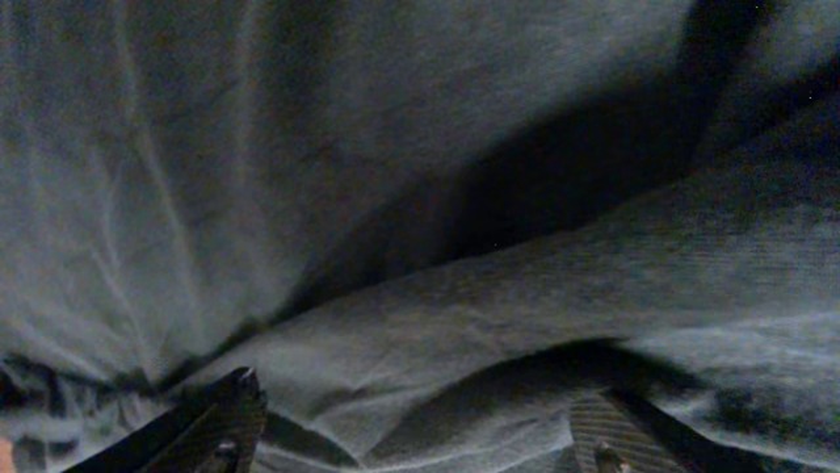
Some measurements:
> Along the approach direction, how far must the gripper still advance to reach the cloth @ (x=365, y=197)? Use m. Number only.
0.036
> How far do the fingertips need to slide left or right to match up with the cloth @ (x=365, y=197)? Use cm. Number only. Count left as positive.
1.4
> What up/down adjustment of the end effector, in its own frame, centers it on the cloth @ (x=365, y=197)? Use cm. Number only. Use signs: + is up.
3.3
